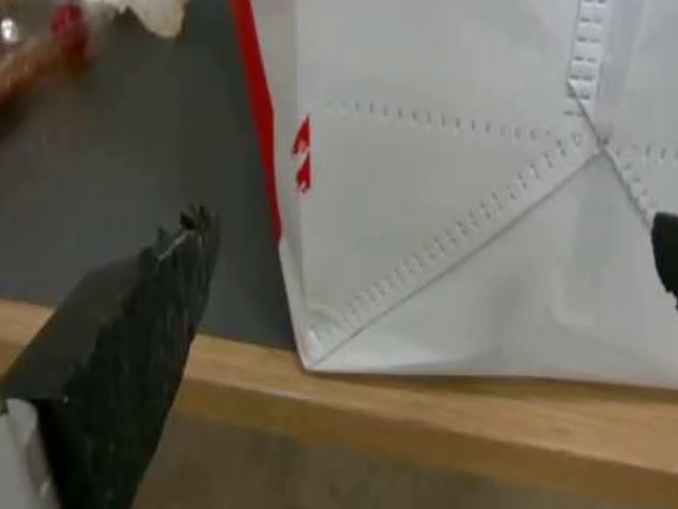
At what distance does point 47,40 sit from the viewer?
14.89 inches

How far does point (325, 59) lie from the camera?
17.5 centimetres

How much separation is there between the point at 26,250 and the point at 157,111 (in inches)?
4.55

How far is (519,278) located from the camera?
0.193 meters

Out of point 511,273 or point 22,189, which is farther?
point 22,189

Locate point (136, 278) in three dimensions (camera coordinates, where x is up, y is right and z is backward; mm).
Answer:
(-3, -38, -104)

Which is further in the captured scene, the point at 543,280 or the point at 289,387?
the point at 289,387

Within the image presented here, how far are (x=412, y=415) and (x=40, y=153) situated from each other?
273 mm

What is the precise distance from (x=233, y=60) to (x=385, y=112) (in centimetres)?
27.6

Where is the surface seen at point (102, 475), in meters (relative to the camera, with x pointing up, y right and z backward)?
(-0.026, -0.037, -0.088)

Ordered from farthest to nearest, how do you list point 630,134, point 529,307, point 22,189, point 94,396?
point 22,189 → point 529,307 → point 630,134 → point 94,396

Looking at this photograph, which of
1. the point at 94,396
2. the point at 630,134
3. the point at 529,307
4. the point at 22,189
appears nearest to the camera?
the point at 94,396

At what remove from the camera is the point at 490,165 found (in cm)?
17.6

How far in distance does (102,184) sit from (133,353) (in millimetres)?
260

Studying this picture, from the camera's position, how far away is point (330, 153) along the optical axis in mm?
190

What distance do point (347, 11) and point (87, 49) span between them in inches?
12.23

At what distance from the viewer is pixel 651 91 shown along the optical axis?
0.155 metres

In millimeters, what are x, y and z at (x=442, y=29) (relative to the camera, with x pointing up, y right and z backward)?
(53, 33, -161)

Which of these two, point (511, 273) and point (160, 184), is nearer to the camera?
point (511, 273)

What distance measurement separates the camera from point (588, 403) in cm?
22.3

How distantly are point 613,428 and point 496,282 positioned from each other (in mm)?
79

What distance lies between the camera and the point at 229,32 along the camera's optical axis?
450mm

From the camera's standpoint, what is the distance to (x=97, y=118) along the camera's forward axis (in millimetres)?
375
